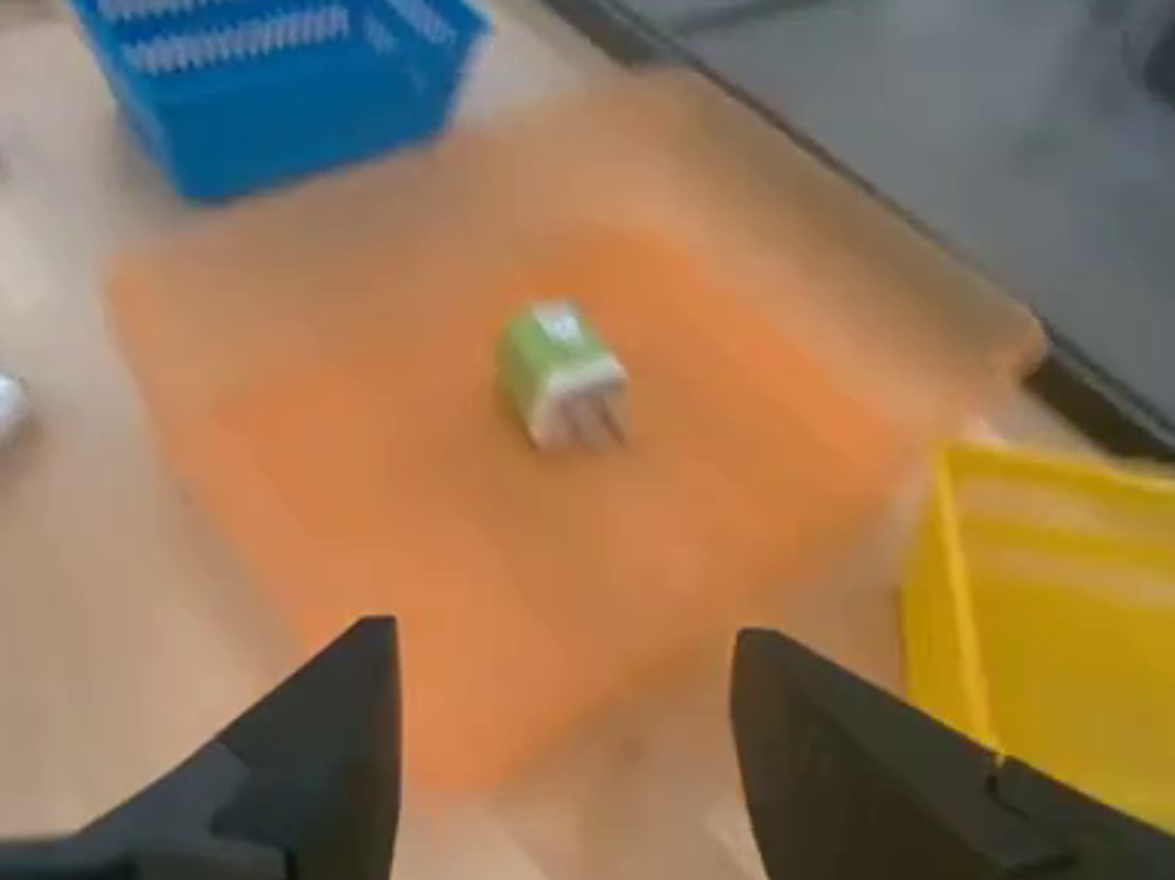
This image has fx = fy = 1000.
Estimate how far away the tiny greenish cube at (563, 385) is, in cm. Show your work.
Real size ~ 5.1 cm
Opposite edges: (563, 302), (563, 449)
Size in pixels = 449 - 302 = 147 px
Distance from the camera = focal length * real size / size in pixels = 1000 * 5.1 / 147 = 34.7 cm
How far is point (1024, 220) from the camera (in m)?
2.047
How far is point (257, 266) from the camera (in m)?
0.328
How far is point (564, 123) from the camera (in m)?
0.383
